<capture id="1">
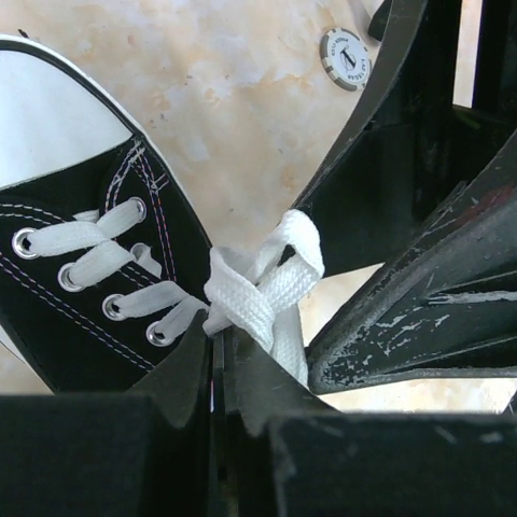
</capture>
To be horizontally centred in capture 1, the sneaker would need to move right.
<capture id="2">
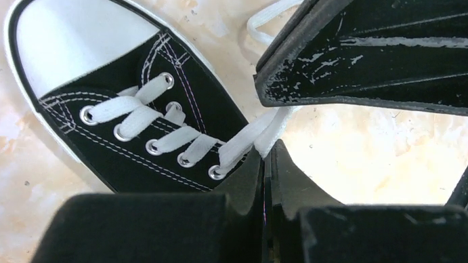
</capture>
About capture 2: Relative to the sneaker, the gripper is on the right.
